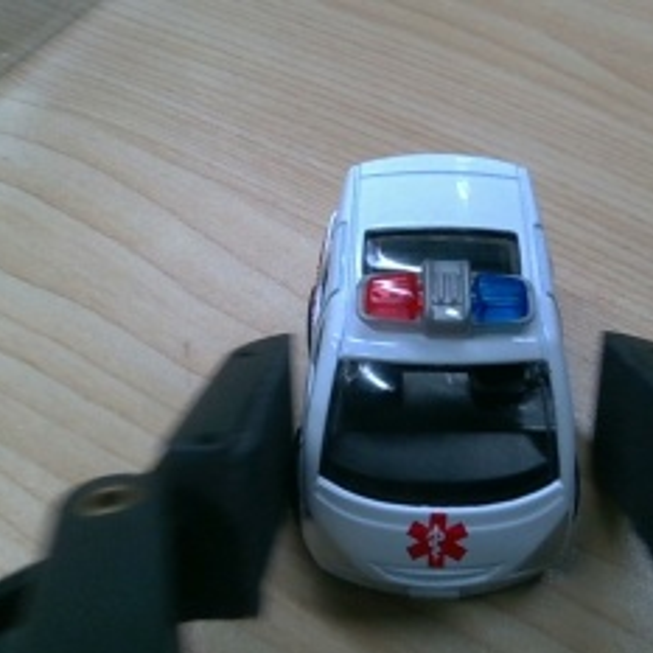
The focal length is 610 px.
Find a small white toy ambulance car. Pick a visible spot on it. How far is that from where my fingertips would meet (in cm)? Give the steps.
Where the fingertips would meet: at (442, 371), depth ≈ 11.2 cm
Small white toy ambulance car: at (438, 435), depth ≈ 7.9 cm
Forward = object depth - fingertip depth = 7.9 - 11.2 = -3.3 cm
Right of the fingertips ≈ -0.3 cm
Down from the fingertips ≈ 0.6 cm
Total distance = √(forward² + right² + down²) = √((-3.3)² + (-0.3)² + 0.6²) = 3.4 cm
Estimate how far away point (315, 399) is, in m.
0.08
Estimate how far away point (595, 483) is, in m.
0.09
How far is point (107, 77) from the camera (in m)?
0.16
